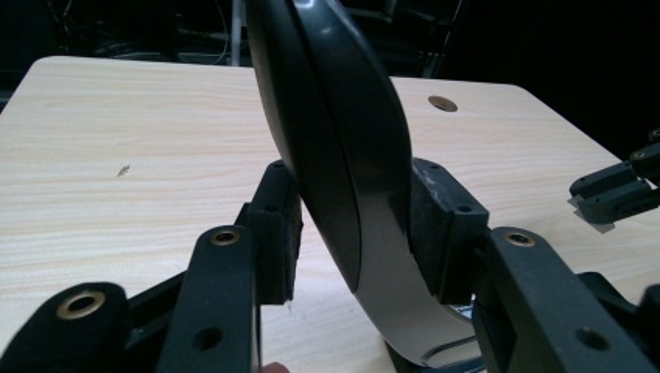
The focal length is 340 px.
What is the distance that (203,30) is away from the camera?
1.819 m

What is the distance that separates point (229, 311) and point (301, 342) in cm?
19.0

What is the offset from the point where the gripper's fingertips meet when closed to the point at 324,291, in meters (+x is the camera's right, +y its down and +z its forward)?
(-0.014, 0.074, 0.143)

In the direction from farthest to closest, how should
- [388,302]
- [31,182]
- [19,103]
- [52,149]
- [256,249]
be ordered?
[19,103] → [52,149] → [31,182] → [388,302] → [256,249]

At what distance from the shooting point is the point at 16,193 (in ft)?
0.857

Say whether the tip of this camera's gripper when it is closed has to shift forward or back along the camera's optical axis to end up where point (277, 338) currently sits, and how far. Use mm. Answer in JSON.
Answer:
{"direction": "forward", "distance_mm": 110}

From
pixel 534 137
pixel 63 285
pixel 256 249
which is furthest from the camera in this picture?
pixel 534 137

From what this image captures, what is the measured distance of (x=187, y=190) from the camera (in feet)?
0.988

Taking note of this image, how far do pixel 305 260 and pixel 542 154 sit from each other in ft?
1.373

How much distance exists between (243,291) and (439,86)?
2.025 feet

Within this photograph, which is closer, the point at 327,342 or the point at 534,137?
the point at 327,342

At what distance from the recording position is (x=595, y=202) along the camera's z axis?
9.14 inches

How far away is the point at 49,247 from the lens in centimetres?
23.5

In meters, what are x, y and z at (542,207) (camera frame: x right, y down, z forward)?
(0.255, 0.026, 0.399)

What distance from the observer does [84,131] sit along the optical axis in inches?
12.92

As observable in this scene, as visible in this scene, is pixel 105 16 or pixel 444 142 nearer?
pixel 444 142

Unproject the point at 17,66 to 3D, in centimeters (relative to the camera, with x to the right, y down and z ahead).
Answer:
(-109.3, -42.3, 118.0)

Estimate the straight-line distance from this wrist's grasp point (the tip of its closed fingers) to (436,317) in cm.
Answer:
5.1

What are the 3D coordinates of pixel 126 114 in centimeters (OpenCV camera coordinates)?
(-21.7, -7.7, 36.0)

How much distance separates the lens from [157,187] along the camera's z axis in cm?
29.6

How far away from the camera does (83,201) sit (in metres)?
0.269

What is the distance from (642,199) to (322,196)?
0.253 metres

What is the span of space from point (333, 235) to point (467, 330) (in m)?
0.098

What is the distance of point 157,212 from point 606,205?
33.4 centimetres

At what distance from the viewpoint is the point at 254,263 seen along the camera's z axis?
2.61 inches

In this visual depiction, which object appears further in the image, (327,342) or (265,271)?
(327,342)

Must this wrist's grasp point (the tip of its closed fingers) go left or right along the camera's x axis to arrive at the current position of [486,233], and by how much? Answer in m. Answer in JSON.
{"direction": "right", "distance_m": 0.025}
